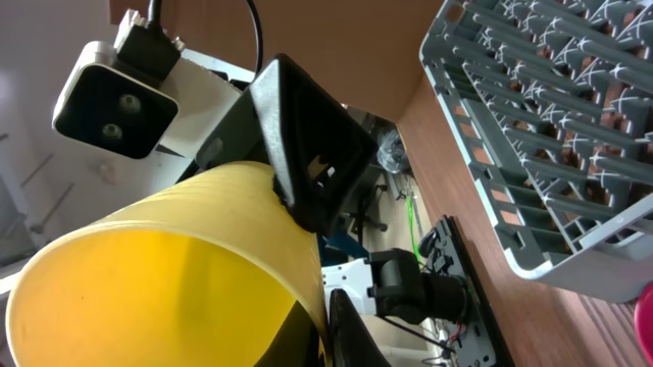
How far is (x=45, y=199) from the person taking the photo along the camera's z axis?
3212 mm

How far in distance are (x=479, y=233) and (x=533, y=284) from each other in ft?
0.389

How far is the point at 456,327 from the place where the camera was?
465 mm

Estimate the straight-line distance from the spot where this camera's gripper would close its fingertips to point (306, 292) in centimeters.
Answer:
2.1

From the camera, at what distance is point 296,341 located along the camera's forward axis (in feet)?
0.208

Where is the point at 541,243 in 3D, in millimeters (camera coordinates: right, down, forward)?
(226, 63, 341)

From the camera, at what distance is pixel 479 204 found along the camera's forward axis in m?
0.526

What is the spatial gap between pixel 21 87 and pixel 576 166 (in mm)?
3768

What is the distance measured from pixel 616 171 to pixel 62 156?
153.45 inches

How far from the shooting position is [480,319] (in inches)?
17.41

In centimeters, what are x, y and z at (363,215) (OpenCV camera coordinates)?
(34.9, 28.4, 286.2)

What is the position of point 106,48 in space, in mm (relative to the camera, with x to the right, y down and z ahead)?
(-97, -61, 147)

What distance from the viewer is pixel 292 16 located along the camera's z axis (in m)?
0.706

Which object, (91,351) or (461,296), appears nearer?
(91,351)

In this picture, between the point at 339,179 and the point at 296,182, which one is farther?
the point at 339,179

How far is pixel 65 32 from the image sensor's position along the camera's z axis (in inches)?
103.24

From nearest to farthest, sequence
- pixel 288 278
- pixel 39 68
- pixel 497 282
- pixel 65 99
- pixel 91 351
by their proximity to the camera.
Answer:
1. pixel 288 278
2. pixel 91 351
3. pixel 65 99
4. pixel 497 282
5. pixel 39 68

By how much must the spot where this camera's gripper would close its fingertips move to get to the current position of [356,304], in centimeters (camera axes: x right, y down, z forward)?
(4.3, 12.2, 33.1)

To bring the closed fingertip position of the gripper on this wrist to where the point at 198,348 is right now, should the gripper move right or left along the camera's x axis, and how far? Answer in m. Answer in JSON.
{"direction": "left", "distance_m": 0.046}

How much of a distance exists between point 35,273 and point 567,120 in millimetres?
376

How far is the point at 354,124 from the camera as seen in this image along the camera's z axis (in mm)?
158

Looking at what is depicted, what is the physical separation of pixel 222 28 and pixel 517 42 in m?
0.565

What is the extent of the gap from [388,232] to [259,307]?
7.940ft

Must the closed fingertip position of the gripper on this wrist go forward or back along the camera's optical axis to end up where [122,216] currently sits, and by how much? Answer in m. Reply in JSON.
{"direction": "back", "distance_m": 0.020}

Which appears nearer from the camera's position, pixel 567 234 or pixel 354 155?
pixel 354 155

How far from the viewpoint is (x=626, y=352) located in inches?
11.73

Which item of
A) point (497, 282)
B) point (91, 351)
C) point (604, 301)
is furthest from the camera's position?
point (497, 282)
